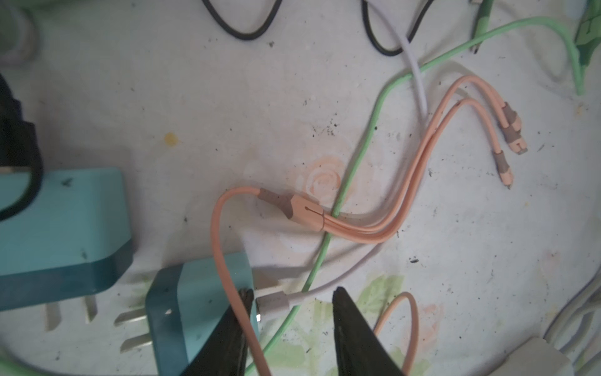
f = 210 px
To make space for a caption beside the white USB connector at [273, 302], away from the larger teal adapter at [65, 221], should the image be padded on the left or right edge?
right
A person stands across from the camera looking straight at it. To that person, is the larger teal adapter at [65, 221] on the left or right side of the white USB connector at [273, 302]?
right
If the left side of the image is trimmed away right up to the gripper, is the small teal plug at [198, 293] removed?
yes
In a top-to-bottom list of what's in the photo, would the larger teal adapter at [65, 221] be placed ahead of the white USB connector at [273, 302]?
yes
Which would a lidar pulse from the camera bounce back from later: the larger teal adapter at [65, 221] or the white USB connector at [273, 302]?
the white USB connector
